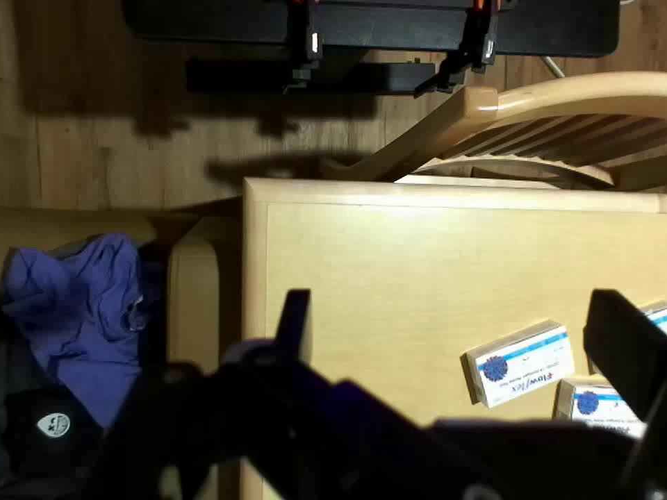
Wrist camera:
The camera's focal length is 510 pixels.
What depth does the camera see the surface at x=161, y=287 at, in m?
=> 0.730
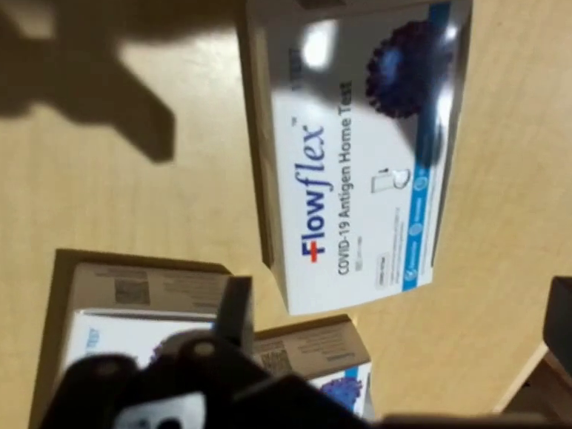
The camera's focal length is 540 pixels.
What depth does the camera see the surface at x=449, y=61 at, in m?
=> 0.170
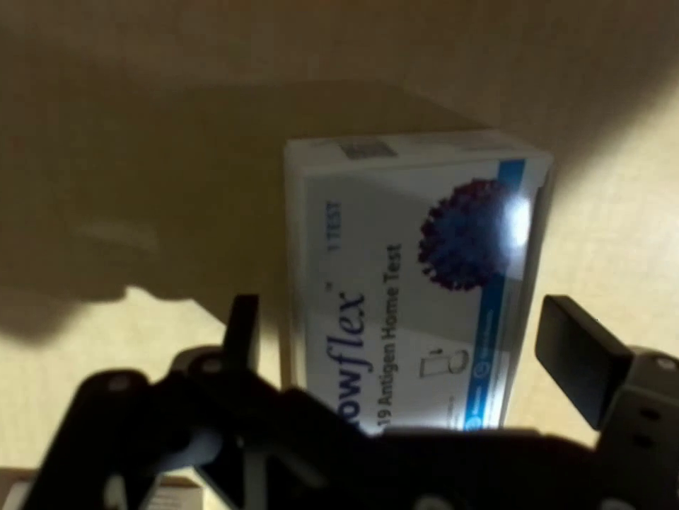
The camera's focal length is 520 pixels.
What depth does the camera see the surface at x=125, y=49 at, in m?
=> 0.125
